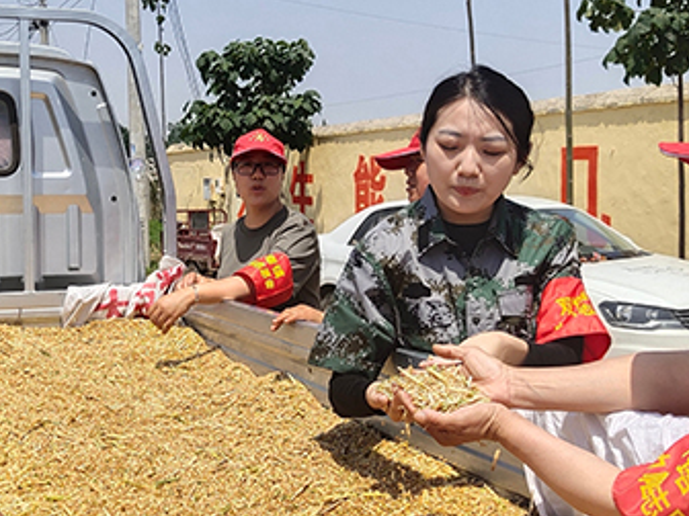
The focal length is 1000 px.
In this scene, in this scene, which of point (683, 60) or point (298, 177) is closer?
point (683, 60)

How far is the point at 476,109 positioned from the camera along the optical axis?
7.56ft

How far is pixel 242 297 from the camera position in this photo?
12.7 ft

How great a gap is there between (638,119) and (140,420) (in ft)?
29.2

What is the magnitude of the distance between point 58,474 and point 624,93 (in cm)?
943

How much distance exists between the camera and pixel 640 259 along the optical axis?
7009 millimetres

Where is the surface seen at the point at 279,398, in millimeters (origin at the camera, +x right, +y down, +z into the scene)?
(-205, 440, 3143)

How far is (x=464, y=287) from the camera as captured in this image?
8.01 ft

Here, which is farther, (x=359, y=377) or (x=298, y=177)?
(x=298, y=177)

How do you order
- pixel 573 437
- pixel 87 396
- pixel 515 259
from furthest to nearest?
pixel 87 396 > pixel 515 259 > pixel 573 437

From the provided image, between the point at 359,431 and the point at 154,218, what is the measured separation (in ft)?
62.1

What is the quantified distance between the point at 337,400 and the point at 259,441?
0.41 metres

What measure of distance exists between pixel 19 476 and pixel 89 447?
242 millimetres

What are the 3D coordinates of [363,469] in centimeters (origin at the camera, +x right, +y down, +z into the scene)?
(5, 52, 247)

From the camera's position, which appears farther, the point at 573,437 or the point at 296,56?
the point at 296,56

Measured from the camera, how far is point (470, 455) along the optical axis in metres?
2.35

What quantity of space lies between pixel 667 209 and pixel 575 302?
8716 mm

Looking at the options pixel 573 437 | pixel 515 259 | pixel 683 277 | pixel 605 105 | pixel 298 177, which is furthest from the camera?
pixel 298 177

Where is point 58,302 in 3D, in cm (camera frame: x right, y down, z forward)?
(-121, 19, 415)

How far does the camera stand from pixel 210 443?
276cm

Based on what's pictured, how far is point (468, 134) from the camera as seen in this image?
2304mm

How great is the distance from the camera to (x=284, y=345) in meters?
3.27

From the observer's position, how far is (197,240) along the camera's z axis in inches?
534
